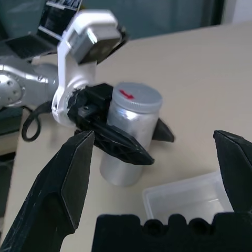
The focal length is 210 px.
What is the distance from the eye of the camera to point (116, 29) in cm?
21.6

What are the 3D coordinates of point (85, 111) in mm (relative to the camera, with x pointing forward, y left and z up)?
(213, 41, 15)

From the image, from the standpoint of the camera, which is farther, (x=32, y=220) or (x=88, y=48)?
(x=88, y=48)

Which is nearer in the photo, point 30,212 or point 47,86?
point 30,212

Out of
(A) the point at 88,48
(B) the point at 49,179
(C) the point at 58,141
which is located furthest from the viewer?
(C) the point at 58,141

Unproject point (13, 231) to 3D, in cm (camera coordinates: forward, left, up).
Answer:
(6.4, 3.5, -3.2)

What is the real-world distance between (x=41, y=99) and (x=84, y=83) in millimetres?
83

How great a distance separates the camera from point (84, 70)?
9.49 inches

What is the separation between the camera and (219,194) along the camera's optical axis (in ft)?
0.790

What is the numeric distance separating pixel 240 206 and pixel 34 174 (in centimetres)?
28.9

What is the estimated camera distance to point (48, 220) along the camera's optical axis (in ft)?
0.239

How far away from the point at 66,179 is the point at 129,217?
0.098 ft

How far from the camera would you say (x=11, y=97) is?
281mm

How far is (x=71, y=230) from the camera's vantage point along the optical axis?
0.082 meters

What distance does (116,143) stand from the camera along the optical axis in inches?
7.71

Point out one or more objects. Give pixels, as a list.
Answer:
- clear box [188,197]

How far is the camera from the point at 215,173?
25.9cm

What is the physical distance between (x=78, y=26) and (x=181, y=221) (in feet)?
0.647
